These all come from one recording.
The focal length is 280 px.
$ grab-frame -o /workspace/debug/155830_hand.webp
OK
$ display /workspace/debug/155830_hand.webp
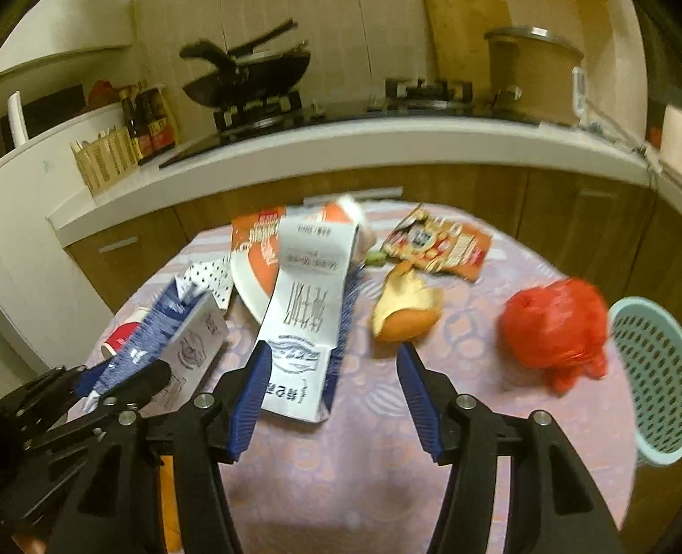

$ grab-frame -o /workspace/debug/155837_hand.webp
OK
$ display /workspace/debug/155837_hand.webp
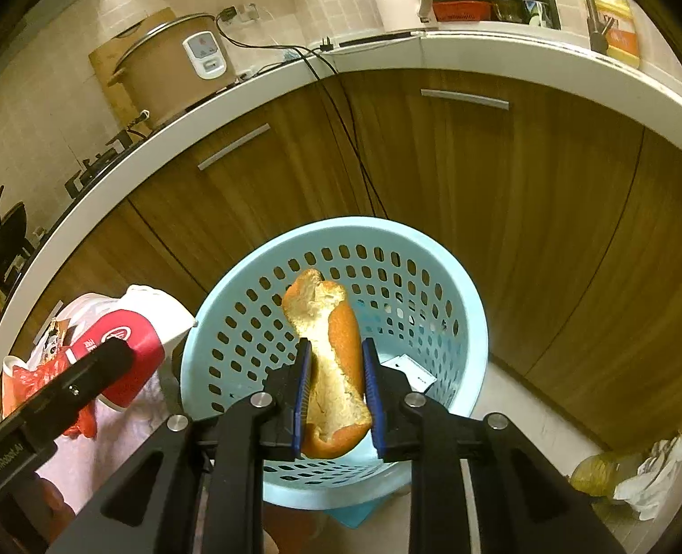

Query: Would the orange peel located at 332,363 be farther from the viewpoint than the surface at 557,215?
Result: No
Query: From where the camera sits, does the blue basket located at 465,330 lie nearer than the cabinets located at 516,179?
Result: Yes
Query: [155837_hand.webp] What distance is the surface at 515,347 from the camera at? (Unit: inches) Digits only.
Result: 22.1
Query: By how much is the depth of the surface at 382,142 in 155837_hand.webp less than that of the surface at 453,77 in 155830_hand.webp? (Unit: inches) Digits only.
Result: 5.7
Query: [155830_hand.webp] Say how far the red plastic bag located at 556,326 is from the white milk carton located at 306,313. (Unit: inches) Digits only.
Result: 6.1
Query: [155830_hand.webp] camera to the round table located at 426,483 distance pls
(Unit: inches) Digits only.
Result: 5.0
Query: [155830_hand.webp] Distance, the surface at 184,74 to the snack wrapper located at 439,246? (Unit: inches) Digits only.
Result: 39.4
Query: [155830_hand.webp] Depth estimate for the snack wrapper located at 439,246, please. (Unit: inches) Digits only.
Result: 11.0
